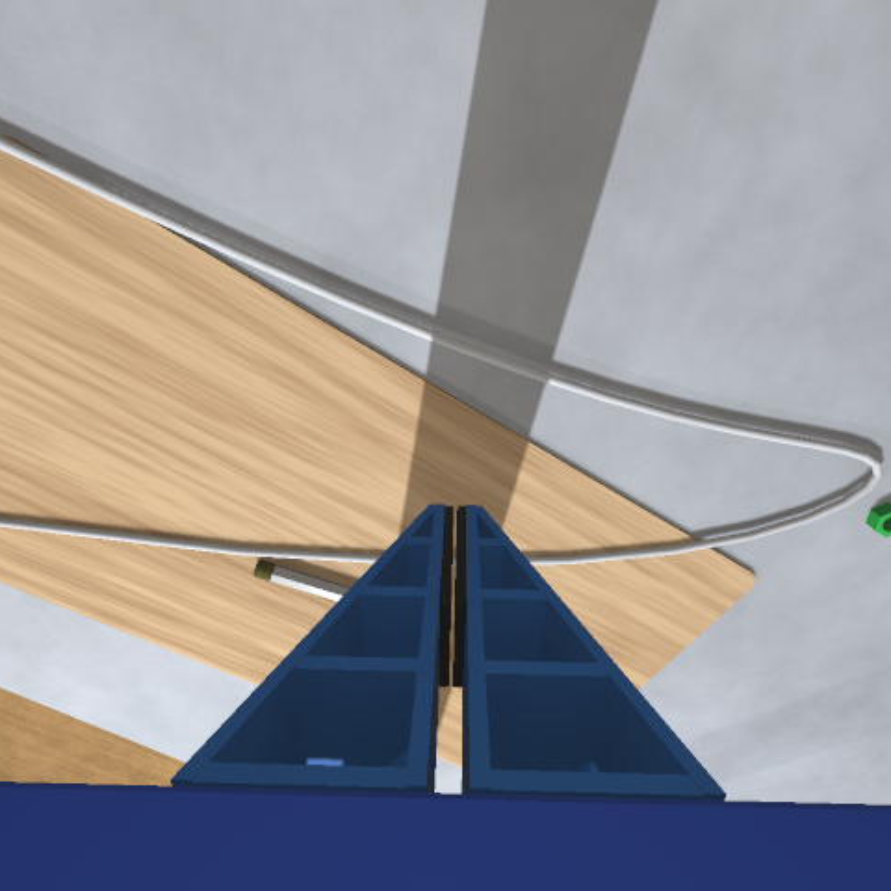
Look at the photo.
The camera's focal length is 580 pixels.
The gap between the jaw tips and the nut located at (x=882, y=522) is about 0.32 m.
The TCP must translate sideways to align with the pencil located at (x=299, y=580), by 0.09 m left.
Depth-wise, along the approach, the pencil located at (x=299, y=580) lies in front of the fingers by 0.17 m.
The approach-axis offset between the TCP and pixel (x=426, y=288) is 0.18 m.
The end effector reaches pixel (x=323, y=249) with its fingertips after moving 0.06 m left, 0.03 m up and 0.18 m forward.
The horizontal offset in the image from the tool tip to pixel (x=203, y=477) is 0.14 m left.
